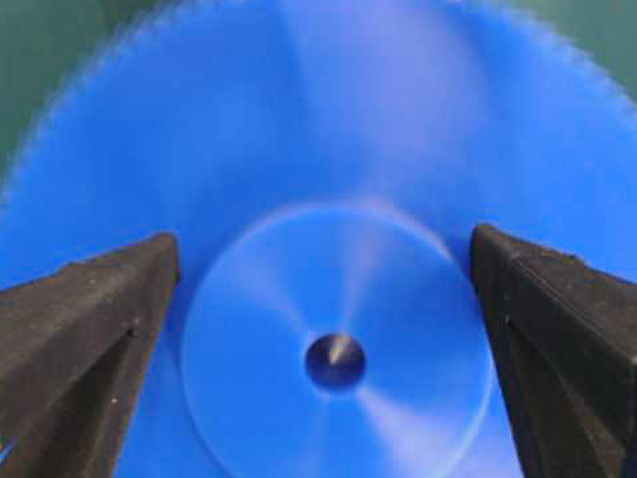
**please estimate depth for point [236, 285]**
163 mm.

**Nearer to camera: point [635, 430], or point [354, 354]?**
Point [635, 430].

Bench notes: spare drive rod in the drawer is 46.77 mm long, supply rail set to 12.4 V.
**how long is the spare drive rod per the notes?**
The spare drive rod is 46.77 mm long.

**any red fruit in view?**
No, there's no red fruit in view.

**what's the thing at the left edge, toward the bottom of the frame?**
It's one of the gripper's dark fingers.

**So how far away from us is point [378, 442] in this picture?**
165 mm.

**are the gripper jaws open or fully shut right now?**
The jaws are open, with a gap between them.

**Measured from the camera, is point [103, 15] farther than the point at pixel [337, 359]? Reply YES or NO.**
YES.

